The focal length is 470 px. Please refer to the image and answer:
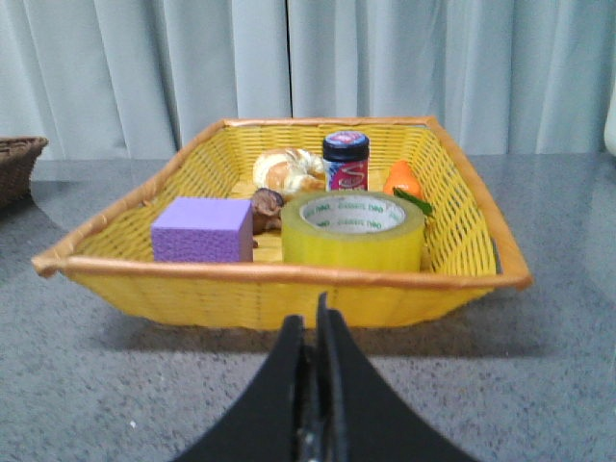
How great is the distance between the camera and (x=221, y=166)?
1.874 ft

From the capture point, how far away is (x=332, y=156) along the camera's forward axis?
0.47 metres

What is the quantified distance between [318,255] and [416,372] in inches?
3.92

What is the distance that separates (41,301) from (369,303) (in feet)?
0.85

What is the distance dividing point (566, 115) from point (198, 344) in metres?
0.64

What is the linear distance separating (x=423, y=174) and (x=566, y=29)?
0.33 metres

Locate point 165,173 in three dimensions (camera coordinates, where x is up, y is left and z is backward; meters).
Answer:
(0.046, 0.141, -0.477)

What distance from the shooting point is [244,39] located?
718mm

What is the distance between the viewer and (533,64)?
0.69 meters

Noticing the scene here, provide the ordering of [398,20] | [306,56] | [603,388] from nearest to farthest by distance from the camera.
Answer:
1. [603,388]
2. [398,20]
3. [306,56]

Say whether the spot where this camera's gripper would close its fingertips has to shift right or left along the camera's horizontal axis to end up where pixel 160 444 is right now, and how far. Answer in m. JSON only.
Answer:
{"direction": "left", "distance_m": 0.075}

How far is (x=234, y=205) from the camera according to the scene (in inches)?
14.26

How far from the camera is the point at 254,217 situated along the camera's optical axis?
18.15 inches

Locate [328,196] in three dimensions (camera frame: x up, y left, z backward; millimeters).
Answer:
(20, -20, -405)

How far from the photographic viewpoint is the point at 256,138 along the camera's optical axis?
24.73 inches

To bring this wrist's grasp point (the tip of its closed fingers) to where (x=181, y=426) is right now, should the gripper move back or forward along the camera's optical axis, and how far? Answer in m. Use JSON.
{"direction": "forward", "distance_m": 0.132}

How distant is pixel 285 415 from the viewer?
0.07 metres

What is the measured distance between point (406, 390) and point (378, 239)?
100 millimetres

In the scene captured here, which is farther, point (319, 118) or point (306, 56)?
point (306, 56)

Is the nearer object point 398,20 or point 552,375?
point 552,375

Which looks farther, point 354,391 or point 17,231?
point 17,231

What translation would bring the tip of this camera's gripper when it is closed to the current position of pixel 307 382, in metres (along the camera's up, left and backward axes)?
(0.001, 0.003, 0.026)

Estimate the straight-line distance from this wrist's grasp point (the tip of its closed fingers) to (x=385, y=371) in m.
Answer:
0.18

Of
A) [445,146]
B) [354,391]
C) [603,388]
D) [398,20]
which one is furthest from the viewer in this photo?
[398,20]

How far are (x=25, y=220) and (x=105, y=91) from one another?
11.99 inches

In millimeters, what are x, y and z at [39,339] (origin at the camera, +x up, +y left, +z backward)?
(-82, 182, -328)

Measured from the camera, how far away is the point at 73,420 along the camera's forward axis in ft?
0.84
